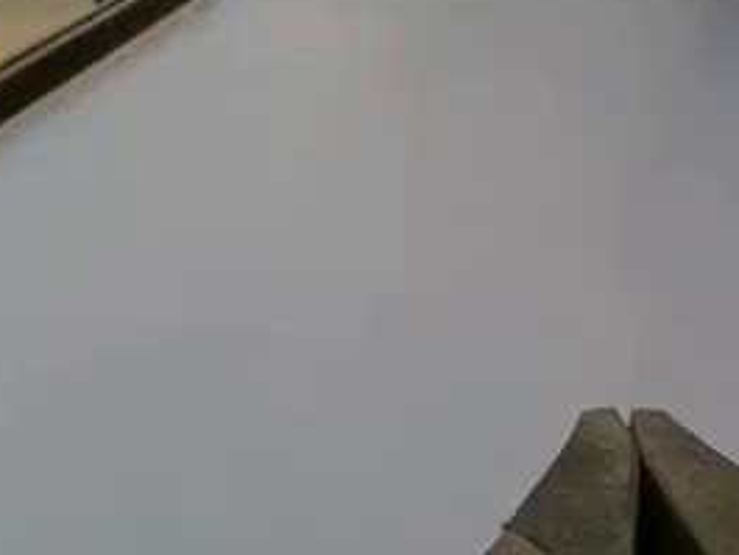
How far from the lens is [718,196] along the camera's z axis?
1.203 feet

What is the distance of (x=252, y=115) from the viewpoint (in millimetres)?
481

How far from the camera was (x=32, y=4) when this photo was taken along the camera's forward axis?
354.6 cm

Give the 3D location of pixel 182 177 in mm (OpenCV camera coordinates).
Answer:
(-80, -44, 429)

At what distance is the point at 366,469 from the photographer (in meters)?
0.261

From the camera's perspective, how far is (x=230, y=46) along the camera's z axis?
573 millimetres

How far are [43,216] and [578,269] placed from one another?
227 millimetres

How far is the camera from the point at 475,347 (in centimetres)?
30.3

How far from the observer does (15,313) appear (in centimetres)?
35.1

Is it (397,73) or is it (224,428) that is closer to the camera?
(224,428)

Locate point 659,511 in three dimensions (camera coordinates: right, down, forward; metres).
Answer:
(0.027, 0.022, 0.081)

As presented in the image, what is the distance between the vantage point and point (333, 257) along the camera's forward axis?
0.359 m

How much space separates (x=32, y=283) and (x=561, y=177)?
0.215 metres

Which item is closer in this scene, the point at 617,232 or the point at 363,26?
the point at 617,232

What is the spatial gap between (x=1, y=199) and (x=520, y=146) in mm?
228

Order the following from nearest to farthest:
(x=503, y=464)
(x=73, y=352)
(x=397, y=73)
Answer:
(x=503, y=464), (x=73, y=352), (x=397, y=73)

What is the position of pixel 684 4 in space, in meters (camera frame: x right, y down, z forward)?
(0.208, -0.182, 0.576)

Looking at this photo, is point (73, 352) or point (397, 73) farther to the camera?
point (397, 73)

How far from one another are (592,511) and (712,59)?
18.63 inches

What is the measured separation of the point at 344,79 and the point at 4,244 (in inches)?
7.83

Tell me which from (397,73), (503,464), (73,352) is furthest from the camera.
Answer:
(397,73)

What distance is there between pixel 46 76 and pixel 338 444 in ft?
1.115

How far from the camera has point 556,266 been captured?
336 millimetres
